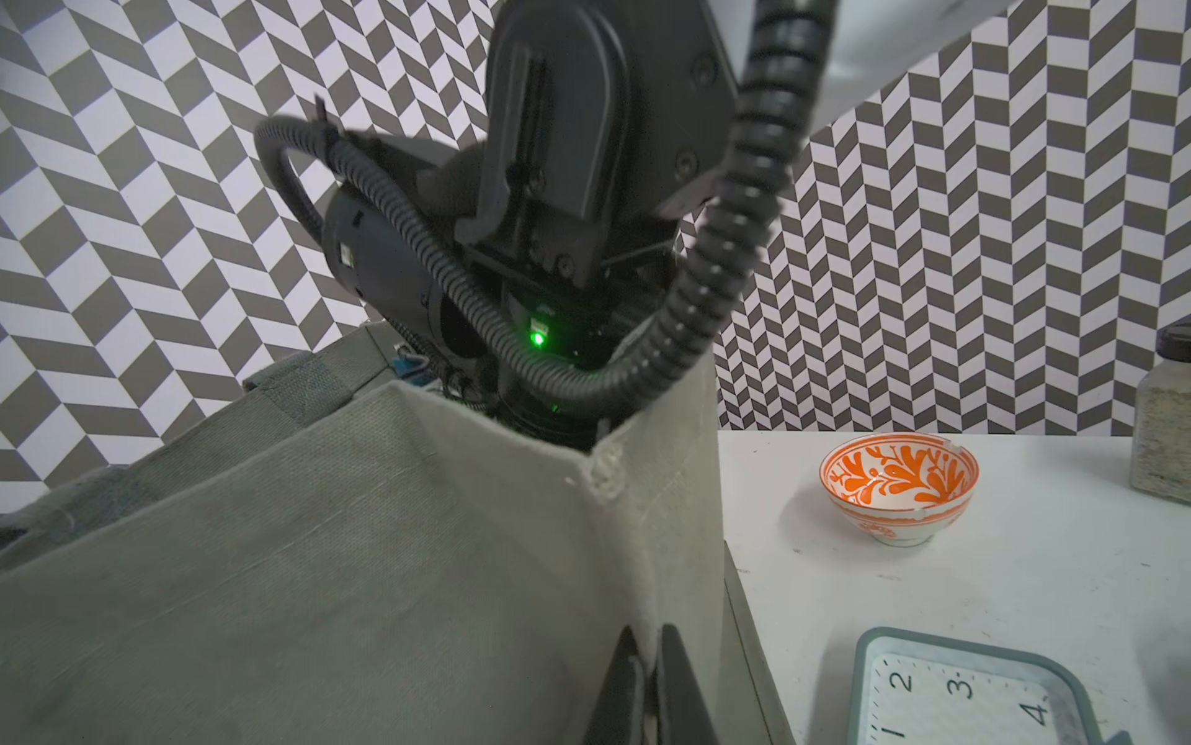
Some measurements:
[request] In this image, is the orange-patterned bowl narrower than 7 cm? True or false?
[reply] False.
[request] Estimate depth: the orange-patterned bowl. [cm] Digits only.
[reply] 38
